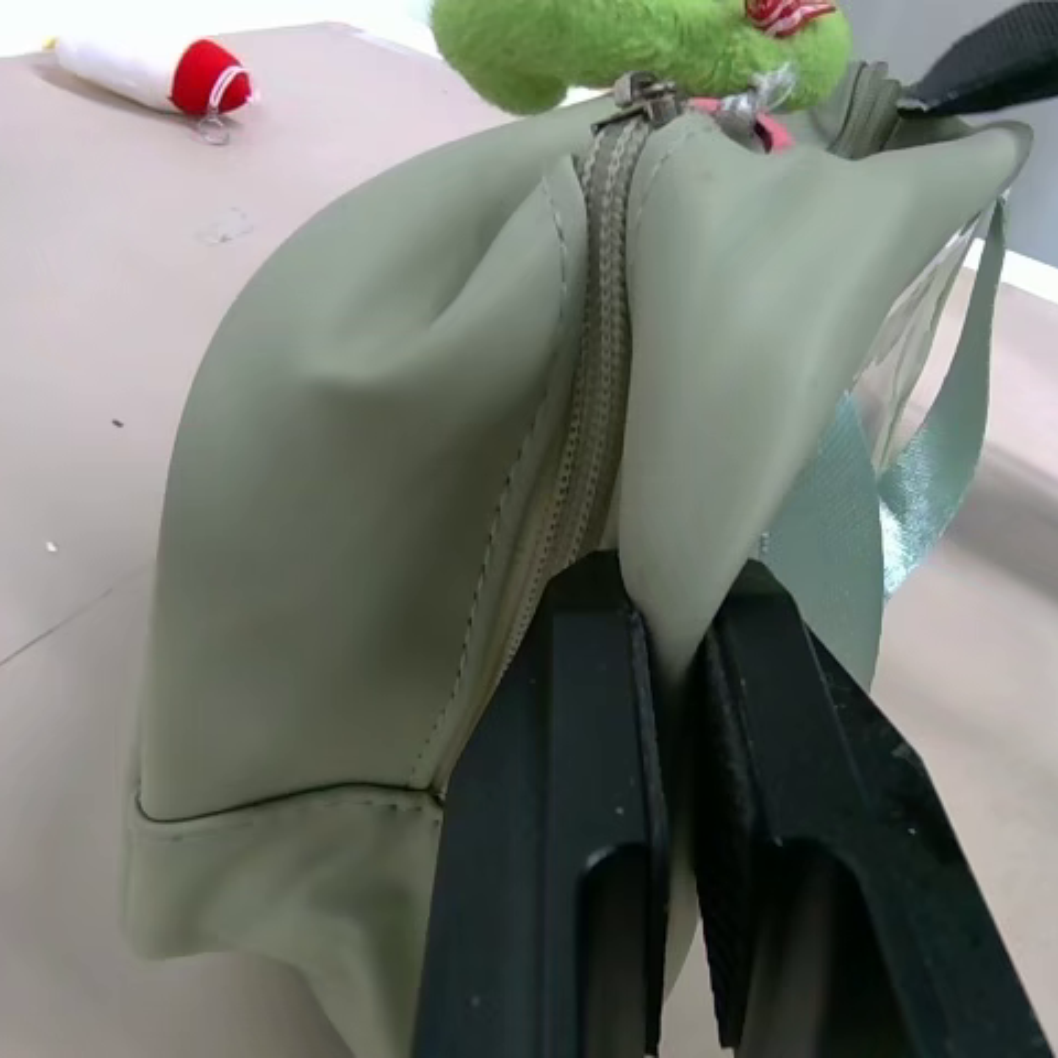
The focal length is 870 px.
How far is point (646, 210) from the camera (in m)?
0.091
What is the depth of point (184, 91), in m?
0.475
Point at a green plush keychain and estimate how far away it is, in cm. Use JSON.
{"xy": [519, 49], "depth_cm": 13.7}
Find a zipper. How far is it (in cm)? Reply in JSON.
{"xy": [567, 519], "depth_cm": 9.8}
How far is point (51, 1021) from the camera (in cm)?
15.1
